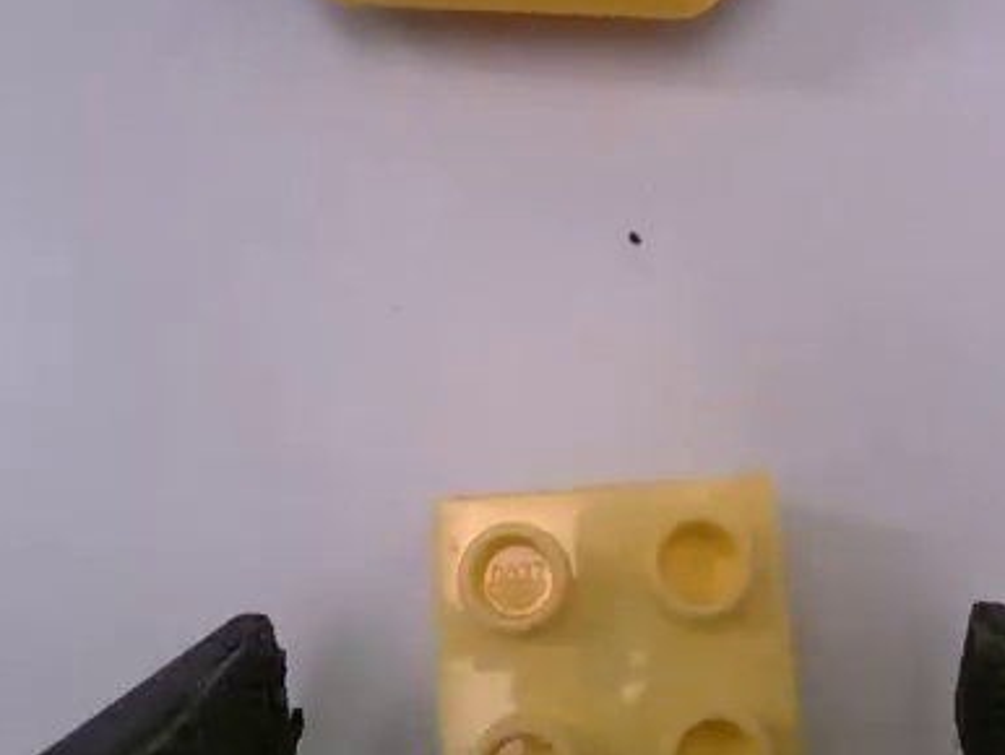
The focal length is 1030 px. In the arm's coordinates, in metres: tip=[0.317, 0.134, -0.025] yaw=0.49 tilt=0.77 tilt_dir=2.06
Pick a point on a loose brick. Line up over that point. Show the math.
Loose brick: at (618, 683)
Going straight down, the gripper lands at: (625, 667)
Gap right in the image: about 0.000 m
Gap up in the image: about -0.001 m
Image right, in the arm's axes = (cos(yaw), sin(yaw)) = (cos(0.49), sin(0.49)) = (0.882, 0.471)
Image up, in the arm's axes = (-sin(yaw), cos(yaw)) = (-0.471, 0.882)
Move = gap right * image right + gap up * image up = 0.000 * (0.882, 0.471) + (-0.001) * (-0.471, 0.882) = (0.000, -0.001) m
Goal = tip + move = (0.317, 0.134) + (0.000, -0.001) = (0.317, 0.133) m
Distance to move = sqrt(0.000^2 + (-0.001)^2) = 0.001 m
Already lined up (within 0.02 m)? 0.001 < 0.02, so yes
